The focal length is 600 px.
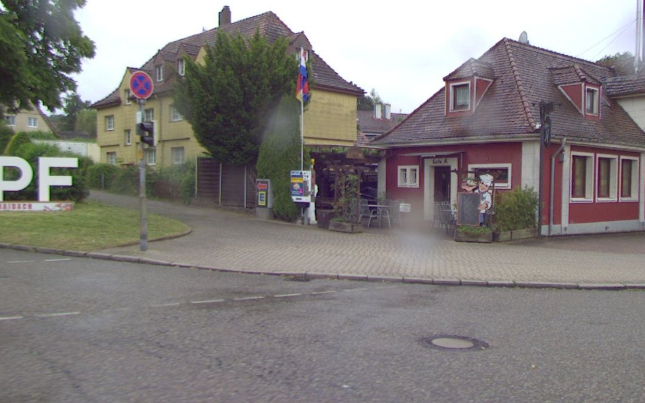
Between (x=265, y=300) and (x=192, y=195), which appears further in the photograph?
(x=192, y=195)

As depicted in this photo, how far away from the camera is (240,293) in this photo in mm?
9432

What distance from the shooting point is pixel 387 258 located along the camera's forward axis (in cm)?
1378

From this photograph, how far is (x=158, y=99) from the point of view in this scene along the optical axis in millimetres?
39238

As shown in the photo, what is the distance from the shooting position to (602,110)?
2359 cm

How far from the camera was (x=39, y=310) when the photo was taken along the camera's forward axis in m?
7.75

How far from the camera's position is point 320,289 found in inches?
396

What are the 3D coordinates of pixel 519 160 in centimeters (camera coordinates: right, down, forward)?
(665, -134, 1994)

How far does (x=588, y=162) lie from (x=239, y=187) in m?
13.3

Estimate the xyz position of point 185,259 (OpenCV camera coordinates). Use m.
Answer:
(-2.92, 1.19, 12.80)

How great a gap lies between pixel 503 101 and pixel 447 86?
8.28 ft

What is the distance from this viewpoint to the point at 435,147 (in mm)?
22793

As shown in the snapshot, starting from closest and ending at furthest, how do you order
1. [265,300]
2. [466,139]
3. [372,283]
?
[265,300] < [372,283] < [466,139]

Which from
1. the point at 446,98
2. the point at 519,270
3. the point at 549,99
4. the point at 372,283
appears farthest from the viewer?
the point at 446,98

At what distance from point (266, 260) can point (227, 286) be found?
2.91 m

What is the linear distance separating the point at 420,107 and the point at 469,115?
10.1 feet

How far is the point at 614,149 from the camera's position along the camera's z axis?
22.9 m

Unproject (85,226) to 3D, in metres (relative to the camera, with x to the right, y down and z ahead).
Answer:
(-6.46, 0.67, 16.38)

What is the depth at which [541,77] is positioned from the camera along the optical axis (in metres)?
23.0

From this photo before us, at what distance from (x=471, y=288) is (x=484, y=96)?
13.5 m

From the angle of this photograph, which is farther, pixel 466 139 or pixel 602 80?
pixel 602 80

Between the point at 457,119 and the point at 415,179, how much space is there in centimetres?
285

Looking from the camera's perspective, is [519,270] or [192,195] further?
[192,195]
